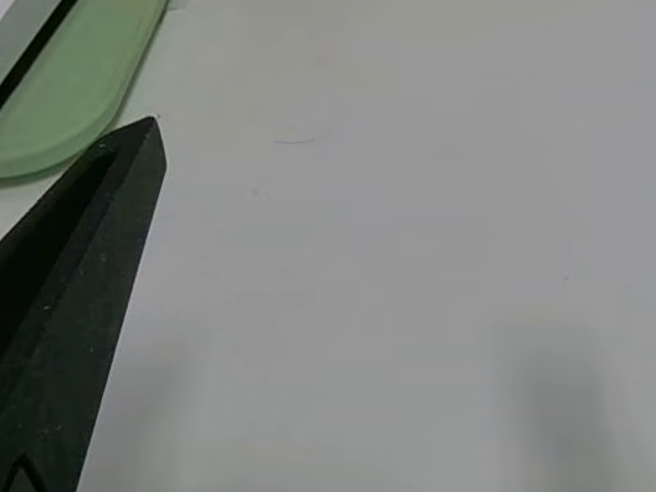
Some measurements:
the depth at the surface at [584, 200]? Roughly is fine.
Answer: 0.24 meters
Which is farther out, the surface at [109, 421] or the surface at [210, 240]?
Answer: the surface at [210, 240]
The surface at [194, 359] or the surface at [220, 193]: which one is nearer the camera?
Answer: the surface at [194, 359]
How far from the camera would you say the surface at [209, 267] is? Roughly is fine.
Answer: 0.23 meters
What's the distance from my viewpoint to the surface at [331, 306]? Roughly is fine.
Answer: 0.22 meters
